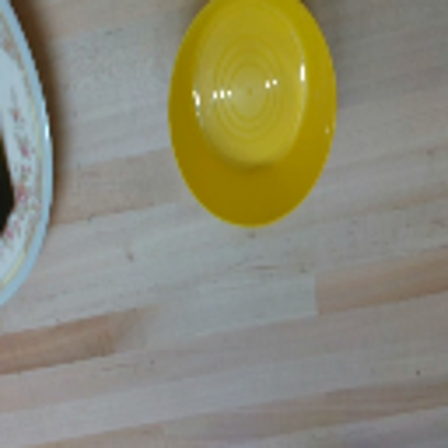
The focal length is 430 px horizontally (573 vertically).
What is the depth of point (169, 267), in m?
0.38
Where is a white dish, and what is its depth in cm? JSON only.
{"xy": [36, 152], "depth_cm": 35.0}
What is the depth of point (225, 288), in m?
0.38
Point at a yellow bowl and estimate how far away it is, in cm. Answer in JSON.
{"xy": [253, 96], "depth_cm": 33.3}
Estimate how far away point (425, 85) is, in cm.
32.2
